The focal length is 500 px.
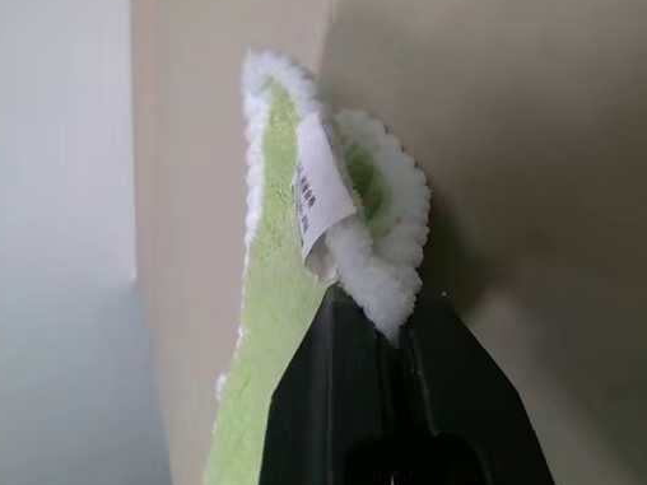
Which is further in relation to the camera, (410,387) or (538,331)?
(538,331)

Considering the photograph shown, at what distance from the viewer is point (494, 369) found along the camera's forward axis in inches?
2.61

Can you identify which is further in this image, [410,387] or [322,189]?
[322,189]

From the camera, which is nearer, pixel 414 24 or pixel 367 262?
pixel 367 262

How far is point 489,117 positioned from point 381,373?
54mm

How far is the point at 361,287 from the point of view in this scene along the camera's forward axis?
0.249ft

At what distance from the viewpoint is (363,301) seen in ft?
0.244

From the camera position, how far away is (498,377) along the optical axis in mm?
66

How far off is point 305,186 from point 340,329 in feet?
0.108

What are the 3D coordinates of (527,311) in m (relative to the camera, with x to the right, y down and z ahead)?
(0.037, 0.012, 0.090)

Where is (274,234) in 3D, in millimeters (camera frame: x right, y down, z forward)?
(-15, -2, 150)

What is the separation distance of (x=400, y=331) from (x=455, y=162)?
0.044 m

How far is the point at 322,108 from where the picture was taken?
122 mm

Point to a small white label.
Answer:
[319, 200]

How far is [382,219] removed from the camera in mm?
94

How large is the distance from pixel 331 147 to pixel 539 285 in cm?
4.5

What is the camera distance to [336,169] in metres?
0.090

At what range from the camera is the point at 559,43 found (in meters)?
0.080
